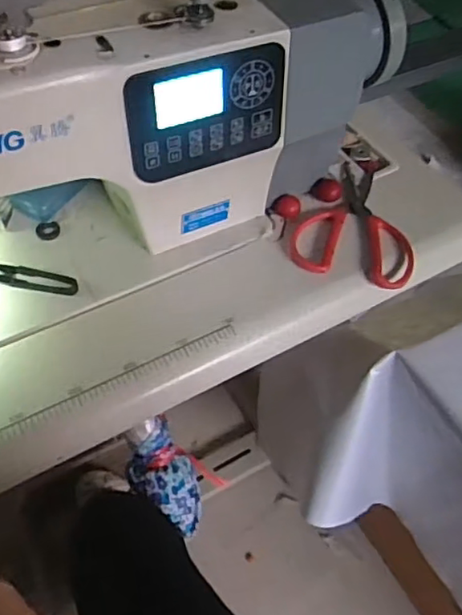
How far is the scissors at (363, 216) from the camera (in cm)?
67.2
